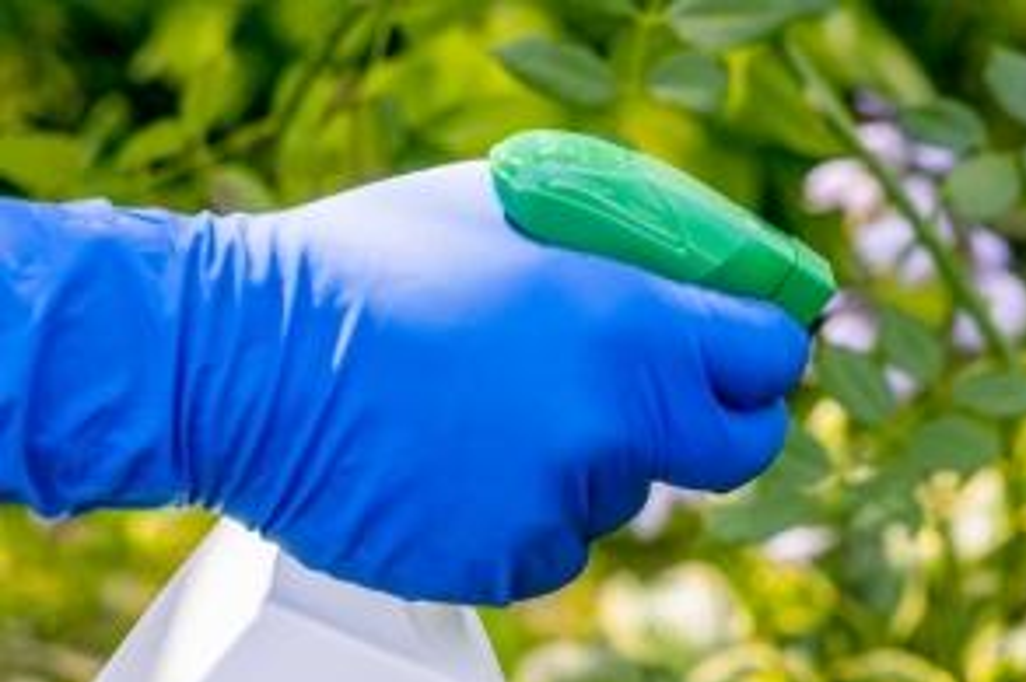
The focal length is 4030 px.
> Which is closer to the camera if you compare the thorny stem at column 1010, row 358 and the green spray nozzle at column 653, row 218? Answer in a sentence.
Between the thorny stem at column 1010, row 358 and the green spray nozzle at column 653, row 218, the one closer to the camera is the green spray nozzle.
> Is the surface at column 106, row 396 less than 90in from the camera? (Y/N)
Y.
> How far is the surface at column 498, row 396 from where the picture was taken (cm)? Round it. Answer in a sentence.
The estimated depth of the surface at column 498, row 396 from the camera is 95cm.
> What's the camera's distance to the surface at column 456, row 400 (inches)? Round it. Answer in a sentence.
In this image, the depth of the surface at column 456, row 400 is roughly 37in.
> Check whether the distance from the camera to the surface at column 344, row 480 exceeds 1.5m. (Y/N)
N.
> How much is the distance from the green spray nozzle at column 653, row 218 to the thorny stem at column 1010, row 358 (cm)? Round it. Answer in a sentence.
The real-world distance between the green spray nozzle at column 653, row 218 and the thorny stem at column 1010, row 358 is approximately 23cm.
